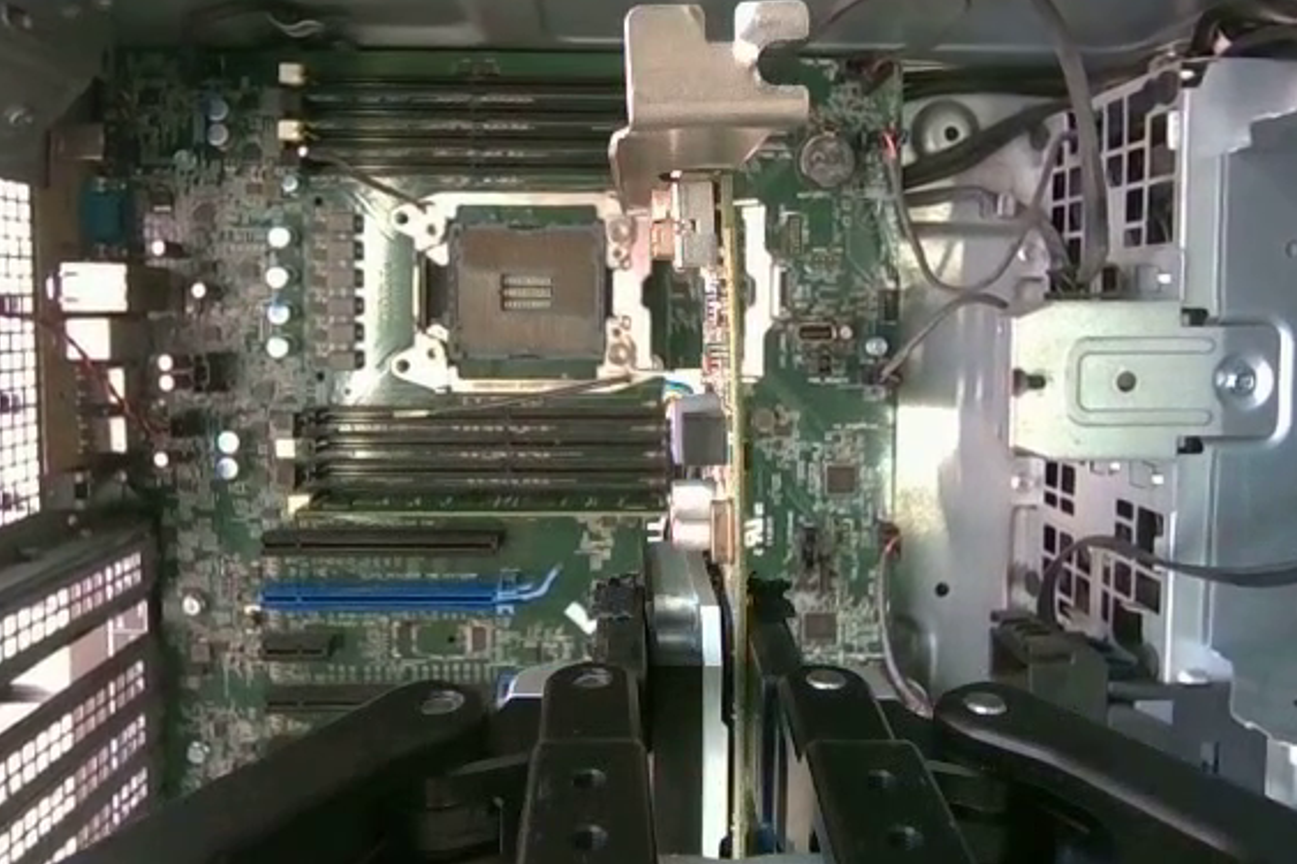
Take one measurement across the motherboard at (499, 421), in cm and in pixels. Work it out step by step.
Physical span ≈ 28.3 cm
Opposite edges: (134, 421), (892, 421)
Span in the image = 892 − 134 = 758 px
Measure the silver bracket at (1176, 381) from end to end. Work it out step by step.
Physical span ≈ 8.2 cm
Opposite edges: (1014, 381), (1277, 381)
Span in the image = 1277 − 1014 = 263 px
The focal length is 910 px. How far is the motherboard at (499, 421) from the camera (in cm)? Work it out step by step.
Distance from the camera = focal length × physical span ÷ span in the image = 910 × 28.3 ÷ 758 = 34.0 cm
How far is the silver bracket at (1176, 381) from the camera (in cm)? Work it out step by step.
Distance from the camera = focal length × physical span ÷ span in the image = 910 × 8.2 ÷ 263 = 28.4 cm
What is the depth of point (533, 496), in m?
0.35
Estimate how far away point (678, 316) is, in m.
0.34
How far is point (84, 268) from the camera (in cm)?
31.1
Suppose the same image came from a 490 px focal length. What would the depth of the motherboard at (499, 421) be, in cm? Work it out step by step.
Distance from the camera = focal length × physical span ÷ span in the image = 490 × 28.3 ÷ 758 = 18.3 cm
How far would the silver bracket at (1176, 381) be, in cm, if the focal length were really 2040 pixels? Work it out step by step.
Distance from the camera = focal length × physical span ÷ span in the image = 2040 × 8.2 ÷ 263 = 63.6 cm
